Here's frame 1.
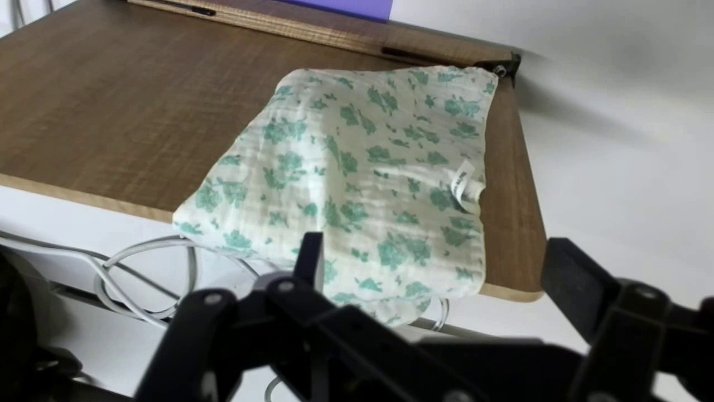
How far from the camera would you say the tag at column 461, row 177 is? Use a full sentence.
Seen from the camera, the tag at column 461, row 177 lies at a depth of 23.7 cm.
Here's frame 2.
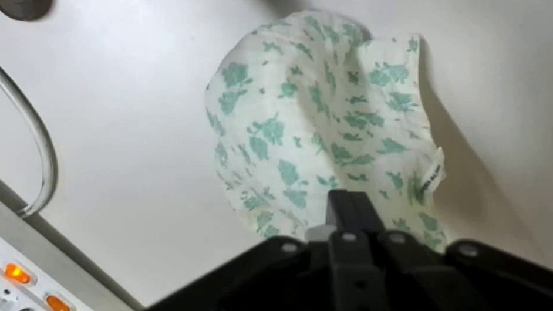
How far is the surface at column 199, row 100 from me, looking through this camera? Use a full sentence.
In camera coordinates, the surface at column 199, row 100 has a depth of 34.8 cm.
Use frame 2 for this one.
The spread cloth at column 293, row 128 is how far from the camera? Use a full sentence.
The spread cloth at column 293, row 128 sits 18.9 cm from the camera.
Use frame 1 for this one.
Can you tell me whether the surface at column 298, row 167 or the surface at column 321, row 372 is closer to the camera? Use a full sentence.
In the depth comparison of the surface at column 298, row 167 and the surface at column 321, row 372, the closer one is the surface at column 321, row 372.
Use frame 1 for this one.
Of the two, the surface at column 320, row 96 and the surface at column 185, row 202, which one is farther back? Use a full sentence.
Out of the surface at column 320, row 96 and the surface at column 185, row 202, the one further from the camera is the surface at column 320, row 96.
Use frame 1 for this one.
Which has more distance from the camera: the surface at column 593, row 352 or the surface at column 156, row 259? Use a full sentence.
Given the surface at column 156, row 259 and the surface at column 593, row 352, the farther one from the lens is the surface at column 156, row 259.
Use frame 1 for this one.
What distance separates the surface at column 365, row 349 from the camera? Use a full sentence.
From where the picture was taken, the surface at column 365, row 349 is about 8.4 cm away.
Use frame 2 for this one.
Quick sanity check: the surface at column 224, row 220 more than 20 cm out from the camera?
yes
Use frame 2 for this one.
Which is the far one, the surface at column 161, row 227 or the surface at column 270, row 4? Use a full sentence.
Of the surface at column 161, row 227 and the surface at column 270, row 4, the one farther from the camera is the surface at column 161, row 227.
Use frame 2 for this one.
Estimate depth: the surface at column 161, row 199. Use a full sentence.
Relative to the camera, the surface at column 161, row 199 sits at a depth of 37.7 cm.
